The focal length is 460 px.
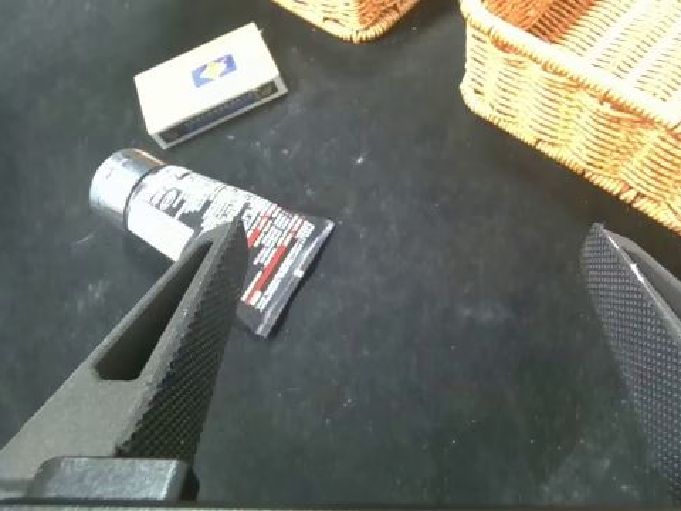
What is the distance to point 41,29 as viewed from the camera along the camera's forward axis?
0.430 metres

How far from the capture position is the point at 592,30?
0.290 meters

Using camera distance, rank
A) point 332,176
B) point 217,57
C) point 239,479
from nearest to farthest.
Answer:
point 239,479 < point 332,176 < point 217,57

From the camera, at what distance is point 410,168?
0.925ft

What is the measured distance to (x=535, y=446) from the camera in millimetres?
201

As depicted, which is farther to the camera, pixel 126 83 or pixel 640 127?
pixel 126 83

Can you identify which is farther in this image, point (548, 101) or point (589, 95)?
point (548, 101)

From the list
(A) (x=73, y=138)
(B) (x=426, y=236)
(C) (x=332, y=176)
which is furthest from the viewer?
(A) (x=73, y=138)

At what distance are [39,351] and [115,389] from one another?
0.834ft

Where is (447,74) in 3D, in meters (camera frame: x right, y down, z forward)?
(0.073, -0.122, 0.307)

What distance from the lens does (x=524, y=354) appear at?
219mm

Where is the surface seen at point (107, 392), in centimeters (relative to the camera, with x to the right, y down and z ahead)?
(-3.9, 2.3, 8.0)

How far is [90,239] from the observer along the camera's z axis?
0.316 meters

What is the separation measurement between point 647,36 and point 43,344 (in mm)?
421

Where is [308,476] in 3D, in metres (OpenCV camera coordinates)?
(-0.015, 0.106, 0.221)

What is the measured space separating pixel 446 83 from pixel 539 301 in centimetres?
16.1

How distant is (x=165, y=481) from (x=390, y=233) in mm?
212

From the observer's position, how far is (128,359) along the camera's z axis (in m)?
0.089

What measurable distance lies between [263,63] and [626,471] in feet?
1.048

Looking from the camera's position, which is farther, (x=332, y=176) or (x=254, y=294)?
(x=332, y=176)

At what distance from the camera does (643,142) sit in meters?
0.206

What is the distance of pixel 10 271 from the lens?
318 mm

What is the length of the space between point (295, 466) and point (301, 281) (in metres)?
0.097
